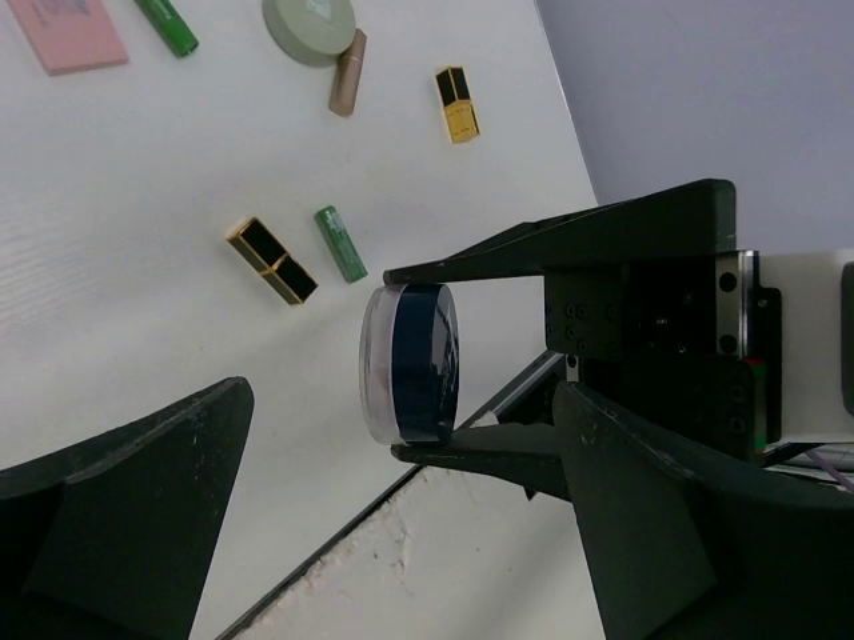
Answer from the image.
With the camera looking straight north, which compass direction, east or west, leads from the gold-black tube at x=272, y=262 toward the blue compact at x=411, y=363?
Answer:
east
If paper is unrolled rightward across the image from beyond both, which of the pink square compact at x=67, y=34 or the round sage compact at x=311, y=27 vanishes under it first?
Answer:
the pink square compact
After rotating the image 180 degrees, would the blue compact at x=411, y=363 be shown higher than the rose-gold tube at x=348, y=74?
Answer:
yes
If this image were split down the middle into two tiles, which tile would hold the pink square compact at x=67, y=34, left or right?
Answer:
left
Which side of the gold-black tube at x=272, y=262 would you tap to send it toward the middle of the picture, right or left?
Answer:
left
